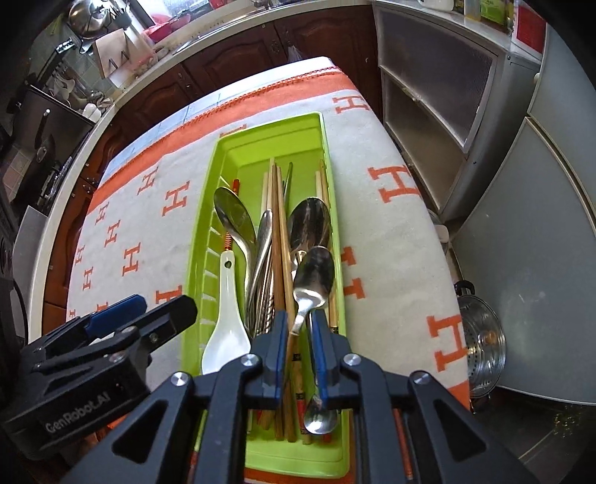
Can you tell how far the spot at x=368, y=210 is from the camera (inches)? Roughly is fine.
8 in
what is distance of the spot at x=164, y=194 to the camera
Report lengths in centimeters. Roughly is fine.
29 cm
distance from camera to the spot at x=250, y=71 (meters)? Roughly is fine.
0.65 m
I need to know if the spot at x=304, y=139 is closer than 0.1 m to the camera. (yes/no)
no
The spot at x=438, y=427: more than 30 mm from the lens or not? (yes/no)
yes
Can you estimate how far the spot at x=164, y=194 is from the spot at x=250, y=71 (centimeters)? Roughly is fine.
73 cm
